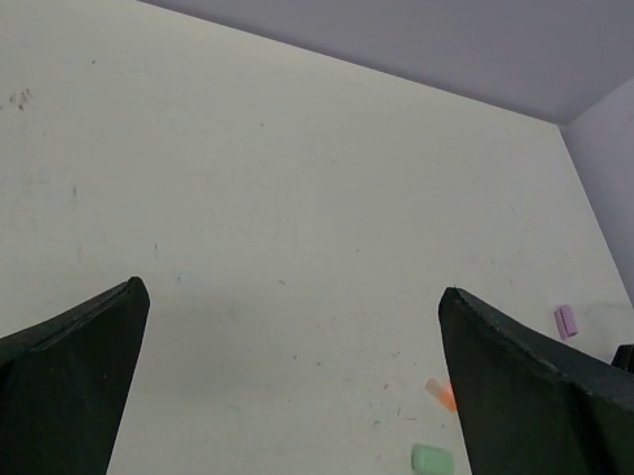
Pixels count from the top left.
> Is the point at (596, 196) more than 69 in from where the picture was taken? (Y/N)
N.
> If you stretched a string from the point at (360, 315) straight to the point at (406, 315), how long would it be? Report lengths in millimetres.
62 mm.
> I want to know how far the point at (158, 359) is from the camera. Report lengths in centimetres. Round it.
42 cm.
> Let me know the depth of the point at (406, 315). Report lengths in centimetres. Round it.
57 cm.
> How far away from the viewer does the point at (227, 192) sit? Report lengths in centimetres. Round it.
53 cm.
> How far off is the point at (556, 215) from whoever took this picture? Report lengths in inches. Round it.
32 in.
